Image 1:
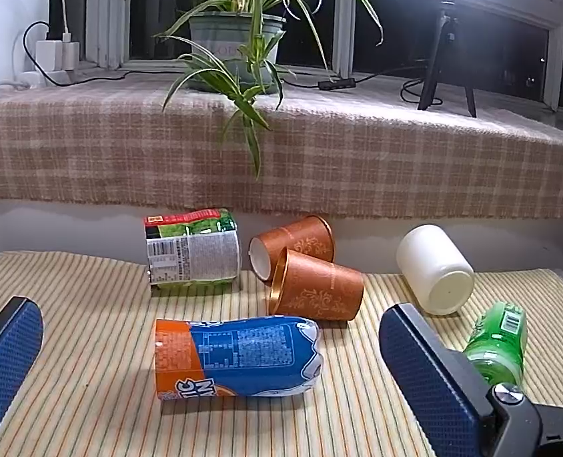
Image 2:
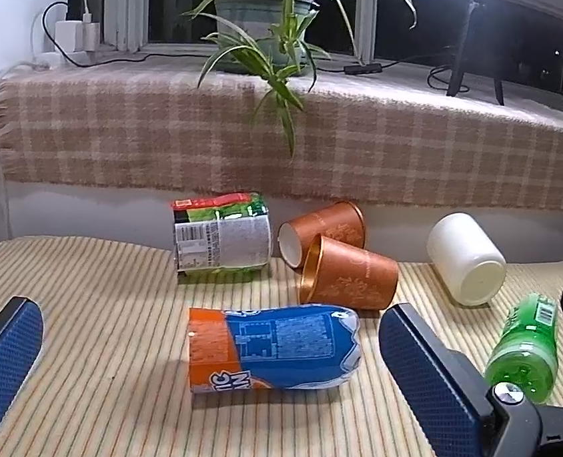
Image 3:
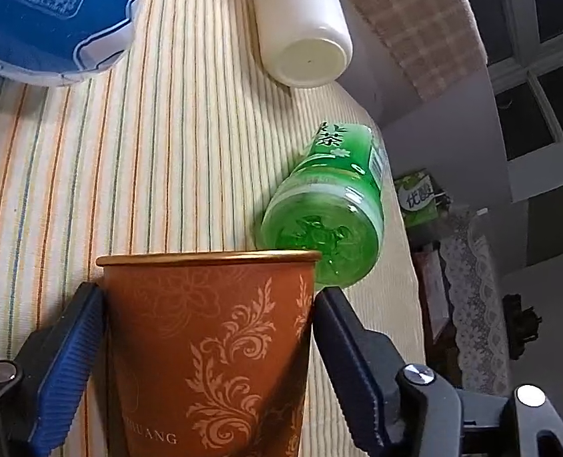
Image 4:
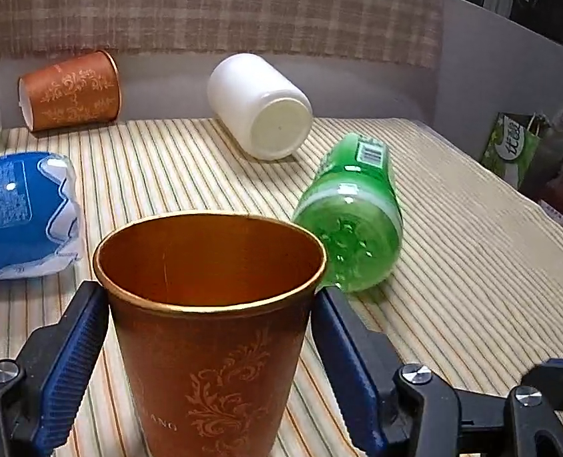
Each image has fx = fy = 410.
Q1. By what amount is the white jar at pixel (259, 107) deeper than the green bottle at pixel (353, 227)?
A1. Approx. 98 millimeters

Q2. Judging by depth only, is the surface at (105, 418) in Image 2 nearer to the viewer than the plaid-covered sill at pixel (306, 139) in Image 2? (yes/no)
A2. Yes

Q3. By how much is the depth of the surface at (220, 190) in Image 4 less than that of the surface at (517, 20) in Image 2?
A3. 831 millimeters

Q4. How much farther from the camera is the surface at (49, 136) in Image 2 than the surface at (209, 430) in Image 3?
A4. 332 millimeters

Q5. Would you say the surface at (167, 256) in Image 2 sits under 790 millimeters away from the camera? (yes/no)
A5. Yes

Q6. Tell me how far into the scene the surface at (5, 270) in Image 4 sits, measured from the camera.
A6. Approx. 164 millimeters

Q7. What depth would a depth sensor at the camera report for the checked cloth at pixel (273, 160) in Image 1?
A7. Approx. 480 millimeters

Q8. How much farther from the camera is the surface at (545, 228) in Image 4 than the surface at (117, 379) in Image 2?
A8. 91 millimeters

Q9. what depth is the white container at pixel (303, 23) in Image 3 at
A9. Approx. 260 millimeters

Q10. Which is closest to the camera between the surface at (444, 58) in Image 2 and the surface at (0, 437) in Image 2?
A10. The surface at (0, 437) in Image 2

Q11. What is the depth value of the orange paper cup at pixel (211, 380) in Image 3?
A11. Approx. 95 millimeters

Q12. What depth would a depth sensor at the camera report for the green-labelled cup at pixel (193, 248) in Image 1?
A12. Approx. 403 millimeters

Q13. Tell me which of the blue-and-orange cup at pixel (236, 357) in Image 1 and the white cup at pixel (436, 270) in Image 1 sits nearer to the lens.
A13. The blue-and-orange cup

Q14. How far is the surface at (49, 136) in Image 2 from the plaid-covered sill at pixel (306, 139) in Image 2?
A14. Approx. 308 millimeters

